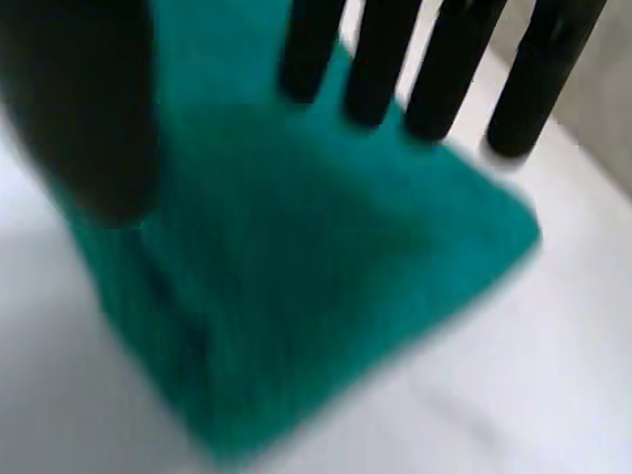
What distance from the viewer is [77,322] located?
13.9 centimetres

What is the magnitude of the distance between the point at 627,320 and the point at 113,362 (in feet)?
1.100

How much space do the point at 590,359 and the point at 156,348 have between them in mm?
239

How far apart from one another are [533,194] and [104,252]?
0.328 meters

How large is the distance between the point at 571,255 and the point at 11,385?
1.117ft

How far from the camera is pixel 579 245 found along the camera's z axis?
377 mm

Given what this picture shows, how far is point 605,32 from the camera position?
0.577 m

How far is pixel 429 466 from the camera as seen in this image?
0.174m

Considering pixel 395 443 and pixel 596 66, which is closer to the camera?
pixel 395 443

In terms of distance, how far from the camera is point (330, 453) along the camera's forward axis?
156 millimetres

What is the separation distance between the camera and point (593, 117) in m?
0.601

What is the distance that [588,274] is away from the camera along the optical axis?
354 mm

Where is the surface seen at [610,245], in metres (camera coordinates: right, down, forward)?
(0.245, 0.007, 0.425)

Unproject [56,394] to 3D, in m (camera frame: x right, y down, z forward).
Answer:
(-0.062, 0.038, 0.126)

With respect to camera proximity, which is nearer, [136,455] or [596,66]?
[136,455]

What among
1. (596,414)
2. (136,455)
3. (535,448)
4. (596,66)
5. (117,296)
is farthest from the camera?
(596,66)

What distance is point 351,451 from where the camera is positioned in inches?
6.33
